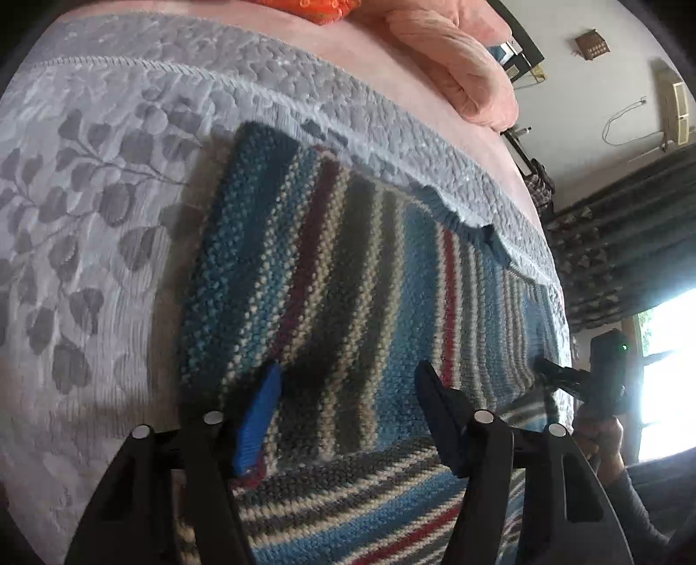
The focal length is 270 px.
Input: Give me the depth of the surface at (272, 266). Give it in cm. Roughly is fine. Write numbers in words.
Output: Twelve centimetres.
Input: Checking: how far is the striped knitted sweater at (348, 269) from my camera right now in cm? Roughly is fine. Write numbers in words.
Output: Fourteen centimetres.
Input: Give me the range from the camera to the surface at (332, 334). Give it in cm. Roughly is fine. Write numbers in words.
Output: Twelve centimetres.
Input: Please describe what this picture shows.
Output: A tilted view from a camera shows dark gripper fingers above a folded, striped knitted garment on a bed with a grey leaf-patterned cover, while a hand holding another dark device, pink bedding and a curtained window appear to the right and at the top.
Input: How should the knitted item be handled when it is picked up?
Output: It should be gripped gently through a full fold of fabric and lifted slowly, so that the knit does not snag or stretch.
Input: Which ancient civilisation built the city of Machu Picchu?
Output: Machu Picchu was built by the Inca civilisation.
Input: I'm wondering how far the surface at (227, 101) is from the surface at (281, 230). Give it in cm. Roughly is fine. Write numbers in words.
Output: Thirteen centimetres.
